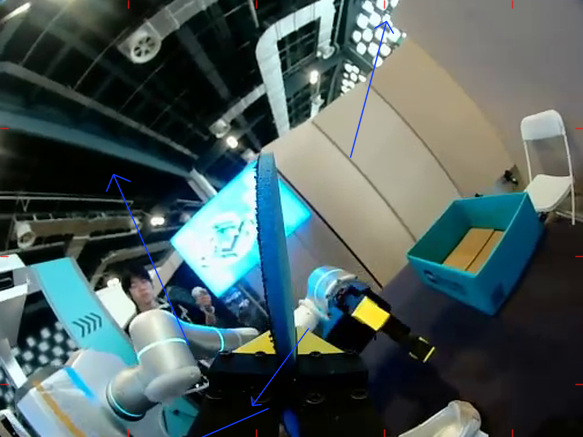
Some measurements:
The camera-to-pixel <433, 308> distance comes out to 2.0 ft.
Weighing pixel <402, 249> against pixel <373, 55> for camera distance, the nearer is pixel <402, 249>.
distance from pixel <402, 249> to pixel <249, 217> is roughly 4.8 ft
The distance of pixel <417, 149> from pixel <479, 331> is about 7.5 ft.
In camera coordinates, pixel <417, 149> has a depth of 7.4 ft.
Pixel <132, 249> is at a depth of 17.3 ft.
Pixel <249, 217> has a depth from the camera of 6.3 ft.
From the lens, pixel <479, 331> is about 1.3 ft away.
